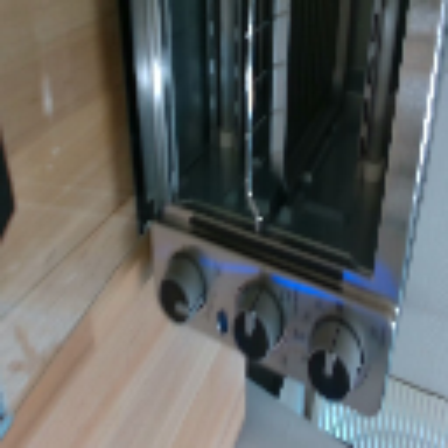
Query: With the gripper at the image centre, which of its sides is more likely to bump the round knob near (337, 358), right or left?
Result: Right.
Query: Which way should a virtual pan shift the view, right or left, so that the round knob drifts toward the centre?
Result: Right.
